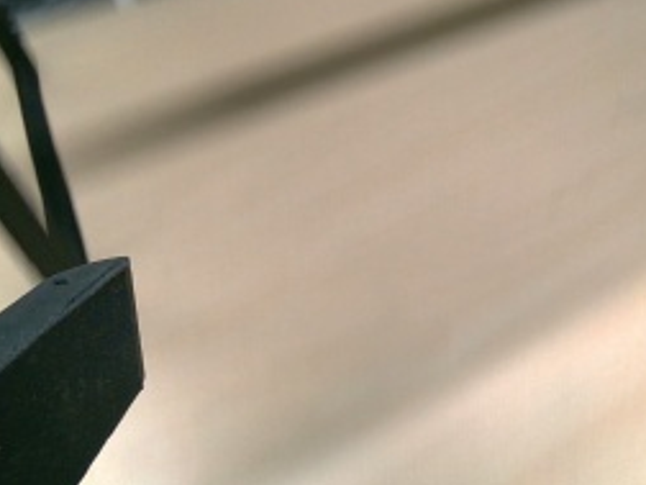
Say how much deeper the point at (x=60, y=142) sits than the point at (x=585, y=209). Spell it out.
ninety millimetres
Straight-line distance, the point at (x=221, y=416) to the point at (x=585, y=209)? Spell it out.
one hundred sixty-four millimetres
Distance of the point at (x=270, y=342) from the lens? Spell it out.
two hundred five millimetres
